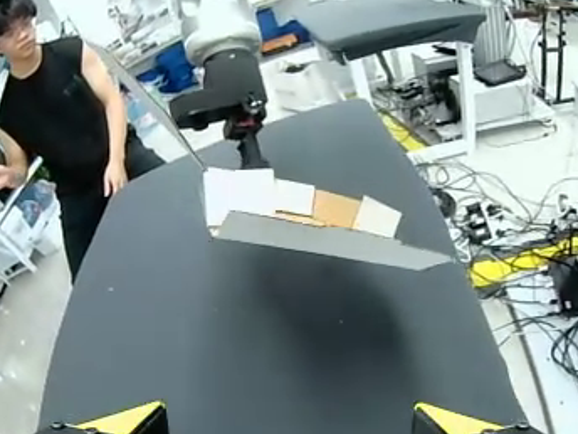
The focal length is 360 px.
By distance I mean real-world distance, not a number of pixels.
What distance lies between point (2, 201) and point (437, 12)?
3341mm

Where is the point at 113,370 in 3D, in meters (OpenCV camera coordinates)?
(-0.260, 0.214, 0.437)

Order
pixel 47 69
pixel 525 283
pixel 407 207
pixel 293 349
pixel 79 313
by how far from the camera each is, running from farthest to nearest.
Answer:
pixel 525 283 → pixel 47 69 → pixel 79 313 → pixel 407 207 → pixel 293 349

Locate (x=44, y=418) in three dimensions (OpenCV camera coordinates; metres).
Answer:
(-0.410, 0.307, 0.411)

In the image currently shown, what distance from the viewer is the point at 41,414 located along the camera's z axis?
41.9 centimetres

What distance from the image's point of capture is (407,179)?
1.693 feet

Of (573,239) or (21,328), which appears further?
(21,328)

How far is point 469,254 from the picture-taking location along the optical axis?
3.991ft

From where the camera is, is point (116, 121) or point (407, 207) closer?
point (407, 207)

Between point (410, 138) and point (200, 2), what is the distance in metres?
1.716

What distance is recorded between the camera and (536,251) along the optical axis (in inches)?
43.15

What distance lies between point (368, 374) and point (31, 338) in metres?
2.488

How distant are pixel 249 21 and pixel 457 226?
123.3 centimetres

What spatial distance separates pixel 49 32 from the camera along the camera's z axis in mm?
3286

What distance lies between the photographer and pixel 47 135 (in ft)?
3.194

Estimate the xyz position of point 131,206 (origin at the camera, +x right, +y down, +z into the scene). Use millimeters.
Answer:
(-363, -36, 772)

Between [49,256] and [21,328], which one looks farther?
[49,256]

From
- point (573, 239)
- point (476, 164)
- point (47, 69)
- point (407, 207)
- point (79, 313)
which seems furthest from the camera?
point (476, 164)

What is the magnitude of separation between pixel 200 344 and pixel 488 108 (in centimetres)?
181.9

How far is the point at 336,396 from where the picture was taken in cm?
31.9

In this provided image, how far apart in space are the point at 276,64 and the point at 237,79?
234.3 cm

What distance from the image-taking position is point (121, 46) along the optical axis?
13.172 ft

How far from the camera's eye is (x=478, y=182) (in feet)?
4.986
